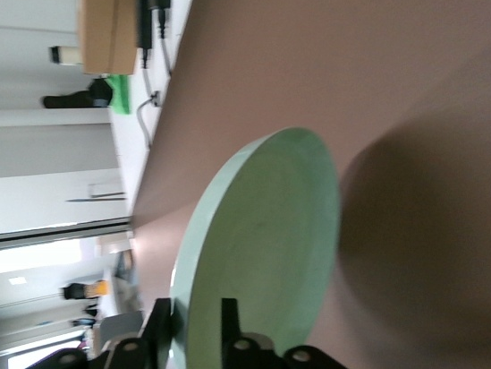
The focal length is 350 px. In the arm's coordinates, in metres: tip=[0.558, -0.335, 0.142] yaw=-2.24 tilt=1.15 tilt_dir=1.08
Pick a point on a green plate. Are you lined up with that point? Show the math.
Green plate: at (268, 238)
Where the gripper would land if it went straight down: (196, 318)
Offset right in the image ≈ -0.036 m (measured in the arm's xy plane; from this camera angle, the point appears right of the landing spot)
Offset up in the image ≈ 0.015 m
Image right, in the arm's axes = (cos(yaw), sin(yaw)) = (cos(-2.24), sin(-2.24)) = (-0.620, -0.784)
Image up, in the arm's axes = (-sin(yaw), cos(yaw)) = (0.784, -0.620)
Move = offset right × image right + offset up × image up = -0.036 × (-0.620, -0.784) + 0.015 × (0.784, -0.620) = (0.034, 0.019) m
New position = tip + move = (0.558, -0.335) + (0.034, 0.019) = (0.592, -0.316) m
Distance to move = √(0.034² + 0.019²) = 0.039 m
Lined up (within 0.02 m)? 0.039 ≥ 0.02, so no
